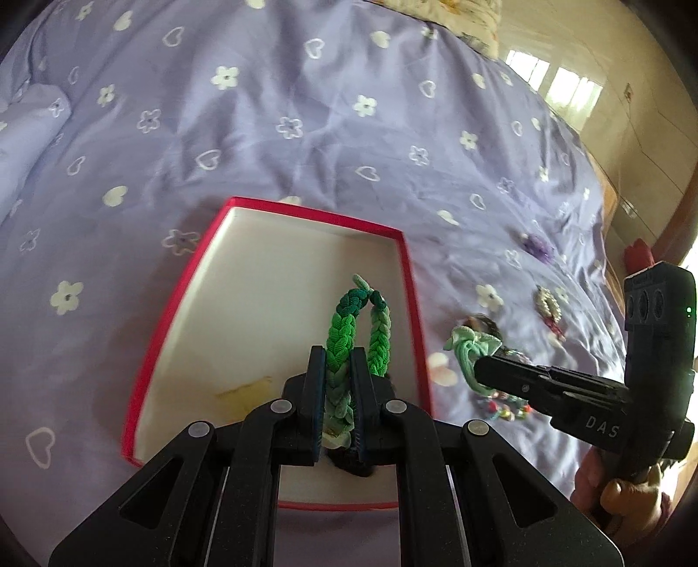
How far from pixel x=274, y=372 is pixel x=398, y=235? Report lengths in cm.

Just about 21.4 centimeters.

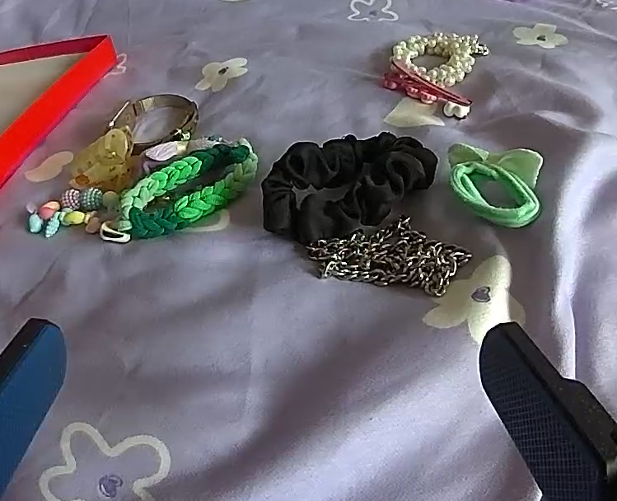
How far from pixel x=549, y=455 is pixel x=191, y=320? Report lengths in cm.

Just about 14.3 centimeters.

